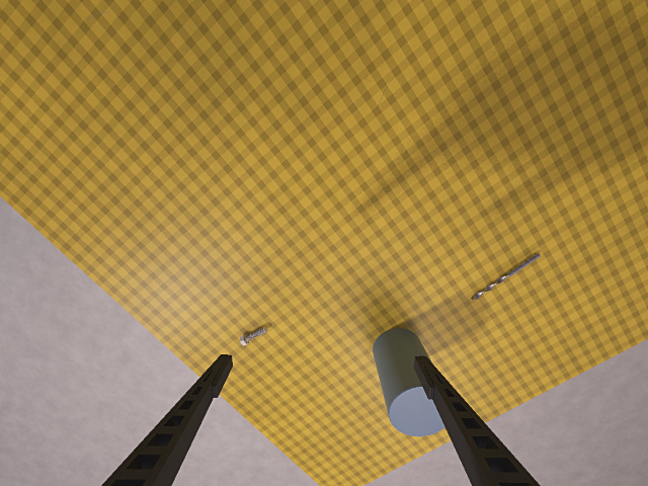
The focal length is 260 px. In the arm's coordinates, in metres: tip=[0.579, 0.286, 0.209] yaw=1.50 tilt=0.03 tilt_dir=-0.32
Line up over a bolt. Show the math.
Bolt: pixel (251, 336)
Where the gripper would land: (324, 278)
Offset right in the picture ≈ -0.074 m
Offset up in the picture ≈ -0.062 m
Picture right, in the arm's axes = (cos(yaw), sin(yaw)) = (cos(1.50), sin(1.50)) = (0.071, 0.997)
Picture up, in the arm's axes = (-sin(yaw), cos(yaw)) = (-0.997, 0.071)
Move = offset right · picture right + offset up · picture up = -0.074 · (0.071, 0.997) + (-0.062) · (-0.997, 0.071) = (0.057, -0.078) m
Target = tip + move = (0.579, 0.286) + (0.057, -0.078) = (0.636, 0.208) m
Length of the move = √(0.057² + (-0.078)²) = 0.097 m
Lined up already (within 0.02 m)? 0.097 ≥ 0.02, so no
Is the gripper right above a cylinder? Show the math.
Cylinder: pixel (404, 384)
Where the gripper would land: (324, 278)
Offset right in the picture ≈ 0.063 m
Offset up in the picture ≈ -0.059 m
Picture right, in the arm's axes = (cos(yaw), sin(yaw)) = (cos(1.50), sin(1.50)) = (0.071, 0.997)
Picture up, in the arm's axes = (-sin(yaw), cos(yaw)) = (-0.997, 0.071)
Move = offset right · picture right + offset up · picture up = 0.063 · (0.071, 0.997) + (-0.059) · (-0.997, 0.071) = (0.063, 0.059) m
Target = tip + move = (0.579, 0.286) + (0.063, 0.059) = (0.642, 0.345) m
Length of the move = √(0.063² + 0.059²) = 0.086 m
Lined up (within 0.02 m)? 0.086 ≥ 0.02, so no
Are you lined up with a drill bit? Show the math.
Drill bit: pixel (507, 274)
Where the gripper would land: (324, 278)
Offset right in the picture ≈ 0.173 m
Offset up in the picture ≈ 0.006 m
Picture right, in the arm's axes = (cos(yaw), sin(yaw)) = (cos(1.50), sin(1.50)) = (0.071, 0.997)
Picture up, in the arm's axes = (-sin(yaw), cos(yaw)) = (-0.997, 0.071)
Move = offset right · picture right + offset up · picture up = 0.173 · (0.071, 0.997) + 0.006 · (-0.997, 0.071) = (0.006, 0.173) m
Target = tip + move = (0.579, 0.286) + (0.006, 0.173) = (0.585, 0.459) m
Length of the move = √(0.006² + 0.173²) = 0.173 m
Lined up (within 0.02 m)? 0.173 ≥ 0.02, so no
